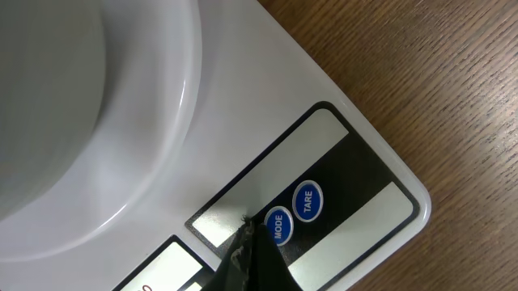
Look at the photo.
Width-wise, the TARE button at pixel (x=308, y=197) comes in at 0.011 m.
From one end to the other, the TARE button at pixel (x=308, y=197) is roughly 0.016 m.
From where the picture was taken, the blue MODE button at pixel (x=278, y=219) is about 0.096 m away.
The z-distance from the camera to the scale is 0.092 m.
